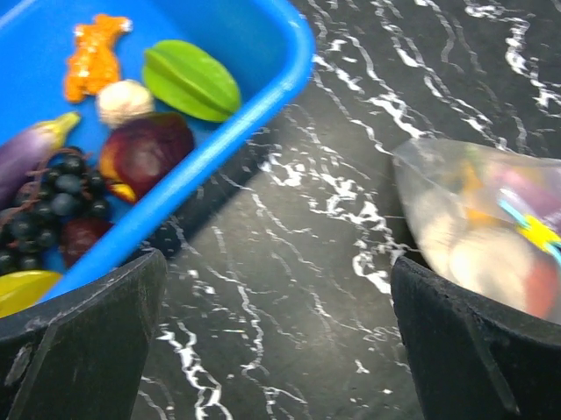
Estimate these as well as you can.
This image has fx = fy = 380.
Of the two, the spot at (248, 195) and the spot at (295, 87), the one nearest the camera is the spot at (295, 87).
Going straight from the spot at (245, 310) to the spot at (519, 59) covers 40.2 centimeters.
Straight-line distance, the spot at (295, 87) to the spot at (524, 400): 22.9 centimeters.
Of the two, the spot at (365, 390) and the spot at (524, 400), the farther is the spot at (365, 390).
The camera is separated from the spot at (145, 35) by 37.5 centimeters.
